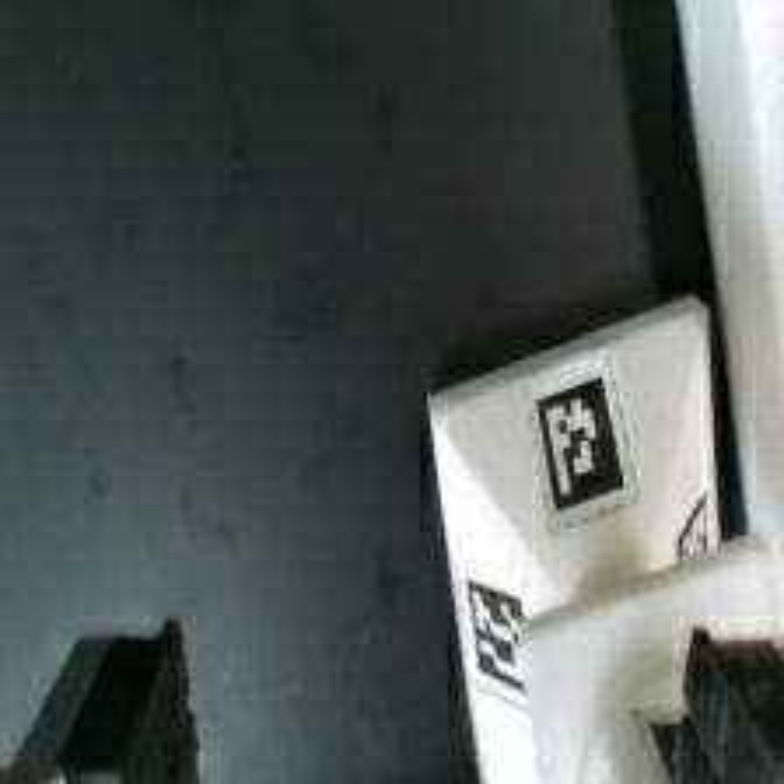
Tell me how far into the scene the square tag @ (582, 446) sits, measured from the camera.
Close to 16.8 cm.
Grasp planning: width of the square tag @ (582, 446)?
About 2.5 cm across.
